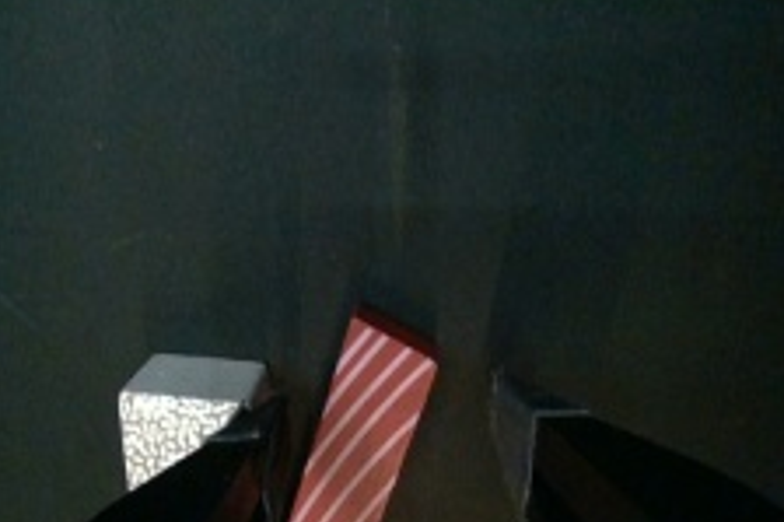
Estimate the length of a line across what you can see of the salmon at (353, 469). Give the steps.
True size ≈ 2.2 cm
Opposite edges: (310, 456), (394, 482)
Size in pixels = √((394 - 310)² + (482 - 456)²) = 88 px
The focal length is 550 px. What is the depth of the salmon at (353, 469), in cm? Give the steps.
Depth = focal length · true size / size in pixels = 550 · 2.2 / 88 = 13.8 cm
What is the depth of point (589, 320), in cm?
14.1
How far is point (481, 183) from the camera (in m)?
0.14
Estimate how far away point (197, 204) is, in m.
0.15
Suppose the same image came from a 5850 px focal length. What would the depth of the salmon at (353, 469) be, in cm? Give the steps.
Depth = focal length · true size / size in pixels = 5850 · 2.2 / 88 = 146.3 cm
